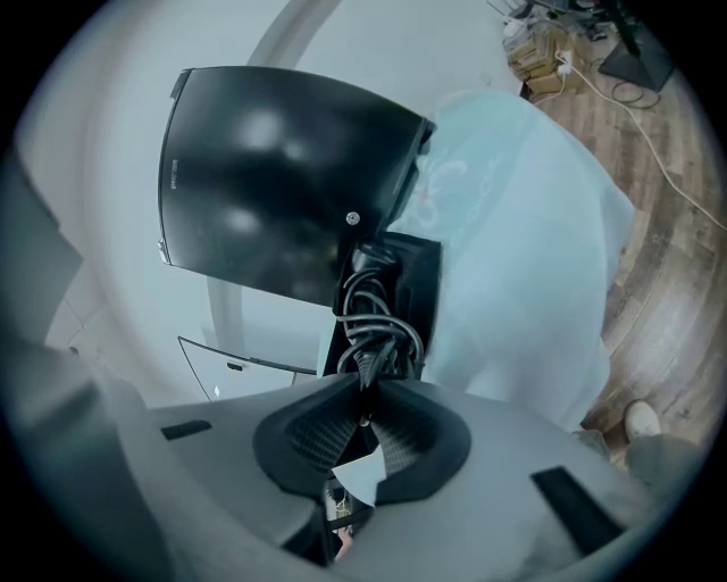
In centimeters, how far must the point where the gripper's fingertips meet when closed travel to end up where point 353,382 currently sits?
1.2

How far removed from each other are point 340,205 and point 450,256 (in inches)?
7.43

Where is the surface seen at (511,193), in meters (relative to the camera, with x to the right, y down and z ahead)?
(0.113, -0.073, 0.097)

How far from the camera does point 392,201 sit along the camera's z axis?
262 mm

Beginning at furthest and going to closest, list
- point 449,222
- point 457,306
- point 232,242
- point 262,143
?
1. point 232,242
2. point 262,143
3. point 449,222
4. point 457,306

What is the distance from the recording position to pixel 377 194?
25.3 cm

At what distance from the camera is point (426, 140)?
0.737 ft

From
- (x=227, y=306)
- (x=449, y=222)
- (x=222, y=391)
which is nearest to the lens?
(x=449, y=222)

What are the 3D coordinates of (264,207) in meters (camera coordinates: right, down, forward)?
(-0.164, -0.132, 0.240)

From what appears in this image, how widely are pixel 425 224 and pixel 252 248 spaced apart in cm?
29.0

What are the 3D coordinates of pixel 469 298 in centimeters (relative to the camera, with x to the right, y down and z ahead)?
(8.4, 0.8, 12.4)

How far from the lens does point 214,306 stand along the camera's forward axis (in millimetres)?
919

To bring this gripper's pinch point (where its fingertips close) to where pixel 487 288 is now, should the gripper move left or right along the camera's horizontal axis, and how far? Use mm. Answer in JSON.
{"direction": "right", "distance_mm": 98}

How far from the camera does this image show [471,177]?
0.449 ft

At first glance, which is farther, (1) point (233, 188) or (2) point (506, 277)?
(1) point (233, 188)

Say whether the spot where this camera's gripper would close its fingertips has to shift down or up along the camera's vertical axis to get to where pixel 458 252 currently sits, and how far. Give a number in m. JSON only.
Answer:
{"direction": "up", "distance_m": 0.085}

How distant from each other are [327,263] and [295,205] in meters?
0.115

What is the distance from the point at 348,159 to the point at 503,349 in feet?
0.953

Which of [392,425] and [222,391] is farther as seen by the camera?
[222,391]

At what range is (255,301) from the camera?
1073mm

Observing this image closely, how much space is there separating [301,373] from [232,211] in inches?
43.36

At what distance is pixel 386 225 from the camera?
284mm

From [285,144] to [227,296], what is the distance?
121.0cm

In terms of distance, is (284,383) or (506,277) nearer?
(506,277)

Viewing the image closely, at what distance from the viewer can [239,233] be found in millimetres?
255

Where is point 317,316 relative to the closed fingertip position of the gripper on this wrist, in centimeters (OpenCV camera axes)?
(-33.2, 15.3, 109.3)

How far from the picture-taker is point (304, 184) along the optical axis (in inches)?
9.11
